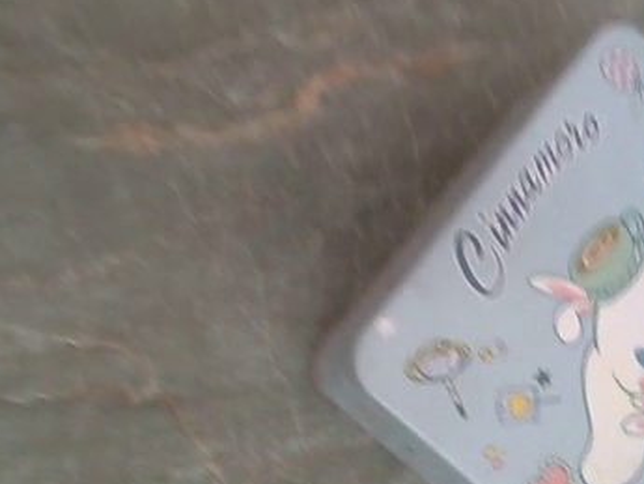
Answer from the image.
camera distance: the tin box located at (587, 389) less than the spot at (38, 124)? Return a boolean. True
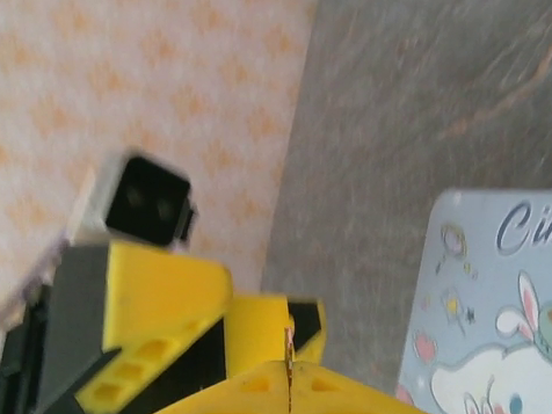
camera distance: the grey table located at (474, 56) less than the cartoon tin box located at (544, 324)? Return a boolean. False
